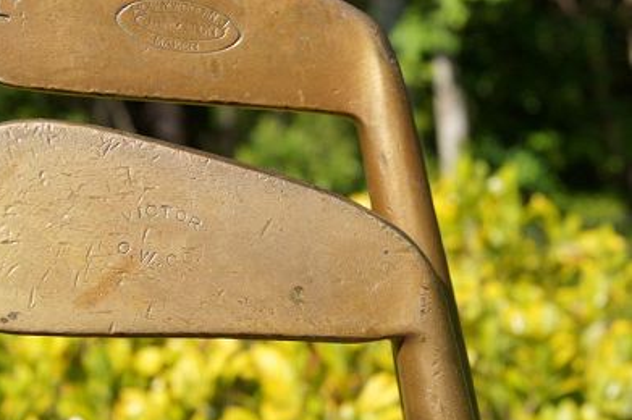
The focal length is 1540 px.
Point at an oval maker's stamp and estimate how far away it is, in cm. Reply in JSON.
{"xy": [178, 25], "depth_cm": 33.3}
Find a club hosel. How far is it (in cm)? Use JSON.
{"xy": [396, 151], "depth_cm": 34.9}
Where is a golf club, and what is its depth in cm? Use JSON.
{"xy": [220, 281], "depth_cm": 31.1}
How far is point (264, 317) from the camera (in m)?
0.313
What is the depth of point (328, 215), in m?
0.320
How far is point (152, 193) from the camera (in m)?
0.308
